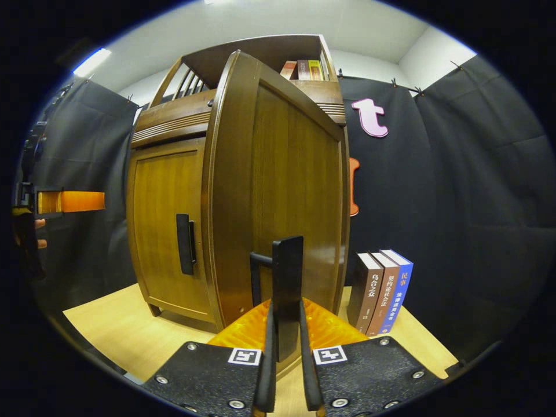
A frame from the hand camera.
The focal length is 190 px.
Q1. So how far away from us is the surface at (x=310, y=242) in this picture?
A1. Approximately 24.5 cm.

Q2. The surface at (x=221, y=262) is how far from the camera?
A2. Approximately 13.2 cm.

Q3. How far away does the surface at (x=380, y=112) sit from the point where this was shot?
A3. Approximately 78.4 cm.

Q4. Distance from the surface at (x=420, y=229) to the surface at (x=221, y=262)?
A4. Approximately 100.6 cm.

